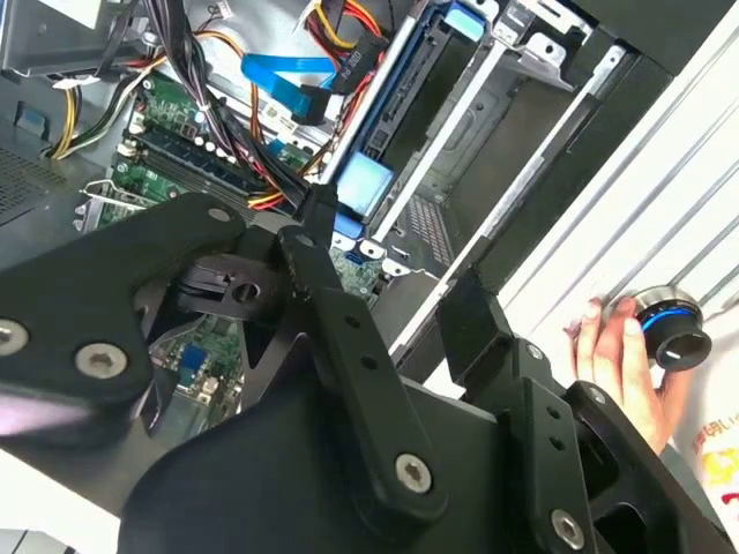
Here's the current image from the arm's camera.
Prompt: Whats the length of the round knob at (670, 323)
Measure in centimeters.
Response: It comes to about 7.7 centimeters.

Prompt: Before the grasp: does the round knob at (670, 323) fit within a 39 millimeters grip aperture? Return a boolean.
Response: False

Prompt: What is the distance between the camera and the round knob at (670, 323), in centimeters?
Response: 39.6 centimeters.

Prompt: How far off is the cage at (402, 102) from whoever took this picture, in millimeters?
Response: 210 millimeters.

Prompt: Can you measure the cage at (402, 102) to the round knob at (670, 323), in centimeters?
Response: It comes to 33.4 centimeters.

